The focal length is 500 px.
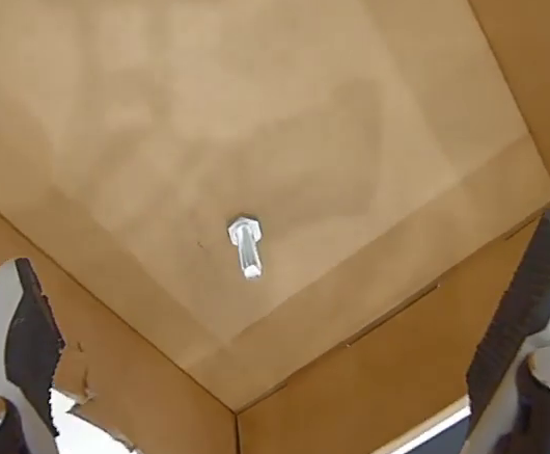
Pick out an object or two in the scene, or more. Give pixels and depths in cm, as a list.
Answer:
- small bolt (247, 250): 22.0 cm

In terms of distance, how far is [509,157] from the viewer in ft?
0.737

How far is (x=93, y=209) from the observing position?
21.1cm

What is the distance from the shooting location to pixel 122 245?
219mm

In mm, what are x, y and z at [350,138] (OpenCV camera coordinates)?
(30, -38, 213)

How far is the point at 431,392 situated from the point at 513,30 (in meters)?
0.148

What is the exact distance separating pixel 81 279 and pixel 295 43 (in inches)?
5.34

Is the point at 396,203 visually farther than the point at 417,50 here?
Yes

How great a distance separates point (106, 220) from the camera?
0.701ft

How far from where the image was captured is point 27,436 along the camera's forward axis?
0.080 m

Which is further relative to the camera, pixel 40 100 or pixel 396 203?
pixel 396 203

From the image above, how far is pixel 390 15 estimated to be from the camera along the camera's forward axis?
194 millimetres

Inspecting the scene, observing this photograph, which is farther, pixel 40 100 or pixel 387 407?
pixel 387 407

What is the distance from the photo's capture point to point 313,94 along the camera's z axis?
0.203 m

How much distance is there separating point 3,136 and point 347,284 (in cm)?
15.9

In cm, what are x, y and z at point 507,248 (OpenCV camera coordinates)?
(10.9, 1.1, 23.4)

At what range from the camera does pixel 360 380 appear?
0.235m
